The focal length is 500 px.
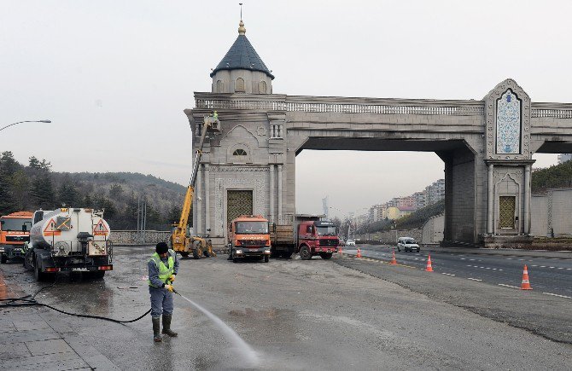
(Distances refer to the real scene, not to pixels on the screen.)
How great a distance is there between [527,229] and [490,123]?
10166 millimetres

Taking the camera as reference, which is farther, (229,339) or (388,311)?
(388,311)

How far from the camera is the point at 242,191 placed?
138 ft

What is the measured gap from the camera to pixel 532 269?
26234mm

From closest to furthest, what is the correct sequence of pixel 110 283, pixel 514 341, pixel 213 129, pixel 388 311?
pixel 514 341 < pixel 388 311 < pixel 110 283 < pixel 213 129

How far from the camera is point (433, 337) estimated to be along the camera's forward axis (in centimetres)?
975

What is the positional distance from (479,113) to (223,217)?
80.1 ft

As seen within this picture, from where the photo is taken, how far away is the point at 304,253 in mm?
32156

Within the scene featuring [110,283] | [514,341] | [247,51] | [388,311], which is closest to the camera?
[514,341]

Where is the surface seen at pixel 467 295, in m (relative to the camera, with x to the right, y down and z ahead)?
(5.73, 3.48, 15.73)

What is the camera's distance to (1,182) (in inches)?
3007

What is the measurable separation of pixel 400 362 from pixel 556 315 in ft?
20.8

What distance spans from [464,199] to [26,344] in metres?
43.5

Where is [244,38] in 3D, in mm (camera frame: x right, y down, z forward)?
(-4429, -15706, 53250)

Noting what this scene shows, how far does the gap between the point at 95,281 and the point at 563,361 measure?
1667 cm

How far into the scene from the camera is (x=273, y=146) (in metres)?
41.7

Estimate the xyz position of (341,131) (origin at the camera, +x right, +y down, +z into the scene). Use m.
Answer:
(4.75, -4.64, 42.94)

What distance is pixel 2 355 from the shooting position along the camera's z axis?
8352 mm

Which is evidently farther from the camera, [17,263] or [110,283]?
[17,263]

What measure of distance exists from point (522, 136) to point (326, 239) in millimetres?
23687

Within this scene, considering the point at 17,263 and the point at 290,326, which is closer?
the point at 290,326

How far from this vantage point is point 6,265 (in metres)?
28.8

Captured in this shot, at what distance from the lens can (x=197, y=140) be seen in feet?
134
